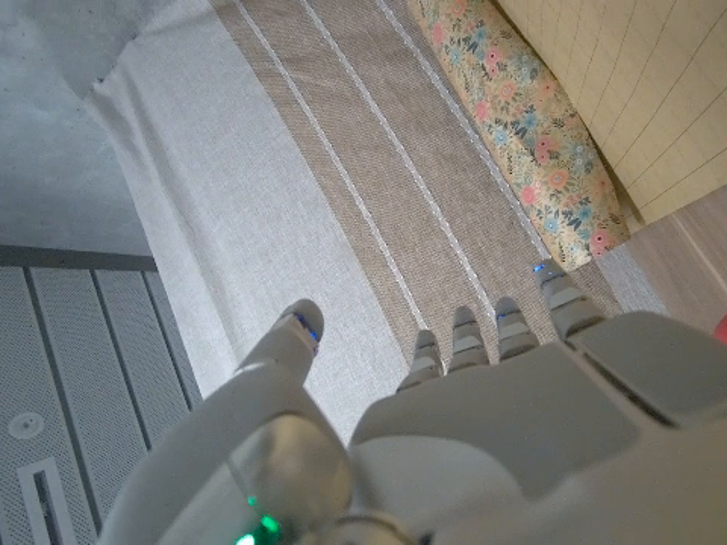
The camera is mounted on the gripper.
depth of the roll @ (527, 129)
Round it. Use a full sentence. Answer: Measured from the camera, the roll @ (527, 129) is 39 cm away.
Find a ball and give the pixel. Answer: I can't see the ball here.
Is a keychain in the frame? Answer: no
